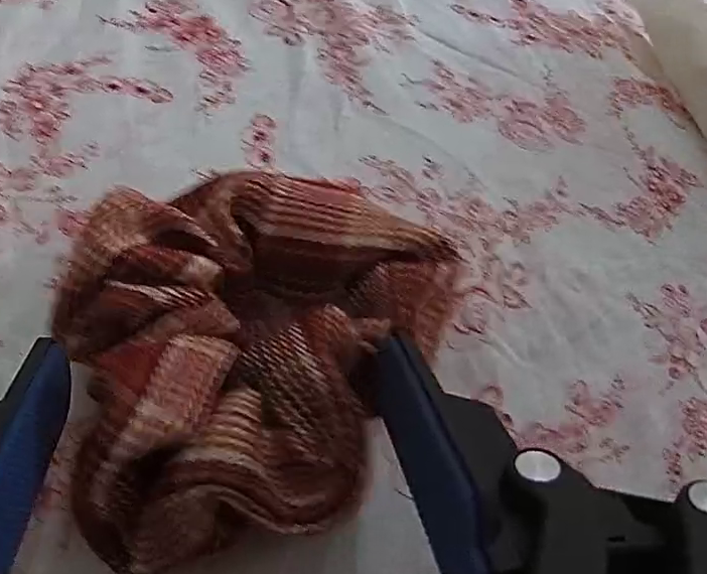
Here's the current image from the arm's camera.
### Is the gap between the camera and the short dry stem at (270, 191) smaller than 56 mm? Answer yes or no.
I can't tell, because I don't see any short dry stem.

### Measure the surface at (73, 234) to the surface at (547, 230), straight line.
Roughly 142 mm

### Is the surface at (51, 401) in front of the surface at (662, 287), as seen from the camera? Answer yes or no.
Yes

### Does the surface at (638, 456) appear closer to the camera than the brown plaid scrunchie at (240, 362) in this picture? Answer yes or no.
No

